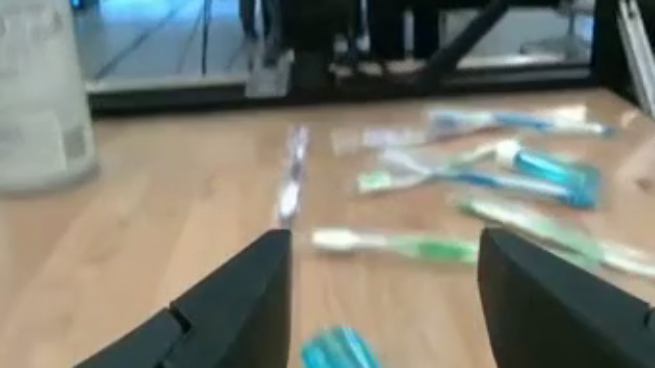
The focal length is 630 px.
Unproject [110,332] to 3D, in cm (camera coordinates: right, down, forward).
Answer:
(-12.9, 8.8, 37.7)

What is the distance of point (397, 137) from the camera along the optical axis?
0.629 metres

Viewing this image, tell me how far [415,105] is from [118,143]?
1.094 feet

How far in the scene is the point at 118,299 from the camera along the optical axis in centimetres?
40.6

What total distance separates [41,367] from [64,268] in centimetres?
10.4

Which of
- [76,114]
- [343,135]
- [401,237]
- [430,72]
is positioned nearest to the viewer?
[401,237]

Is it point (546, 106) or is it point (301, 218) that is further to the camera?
point (546, 106)

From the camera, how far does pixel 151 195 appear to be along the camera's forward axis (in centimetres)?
54.5

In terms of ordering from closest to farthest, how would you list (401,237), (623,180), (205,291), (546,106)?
(205,291) → (401,237) → (623,180) → (546,106)

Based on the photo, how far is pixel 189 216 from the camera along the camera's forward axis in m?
0.507

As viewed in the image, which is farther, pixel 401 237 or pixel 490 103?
pixel 490 103

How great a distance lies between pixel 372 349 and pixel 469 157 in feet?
0.910

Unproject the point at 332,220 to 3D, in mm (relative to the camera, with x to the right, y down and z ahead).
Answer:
(3, 27, 485)

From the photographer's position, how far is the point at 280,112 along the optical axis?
726 millimetres

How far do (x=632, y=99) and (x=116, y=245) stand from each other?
22.83 inches

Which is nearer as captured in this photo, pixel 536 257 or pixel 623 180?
pixel 536 257

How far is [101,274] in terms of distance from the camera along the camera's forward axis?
43.6cm

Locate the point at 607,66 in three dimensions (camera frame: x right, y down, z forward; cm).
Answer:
(33.5, -14.1, 73.8)

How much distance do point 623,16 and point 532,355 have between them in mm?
725

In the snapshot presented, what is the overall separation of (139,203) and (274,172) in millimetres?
121

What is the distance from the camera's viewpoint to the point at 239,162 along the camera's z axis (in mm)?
601

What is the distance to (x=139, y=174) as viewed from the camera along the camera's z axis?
0.592 meters

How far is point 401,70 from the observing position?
84.4 cm
